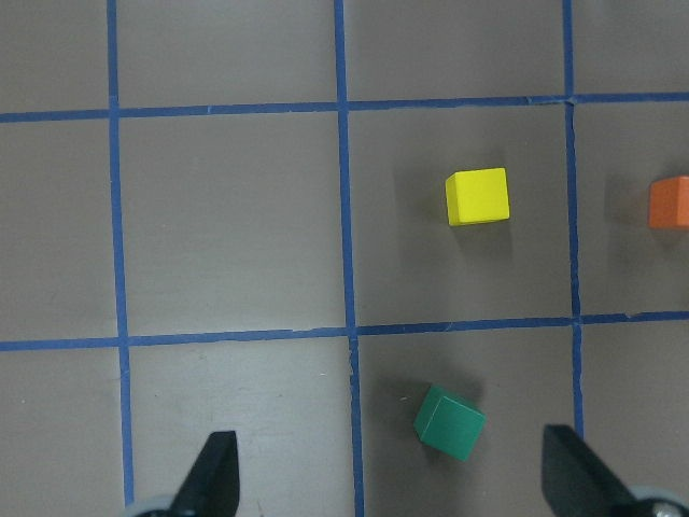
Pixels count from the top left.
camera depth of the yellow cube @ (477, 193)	48.2 centimetres.
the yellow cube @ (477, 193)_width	5.7 centimetres.
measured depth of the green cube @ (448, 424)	48.0 centimetres.
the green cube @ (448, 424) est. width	6.2 centimetres.
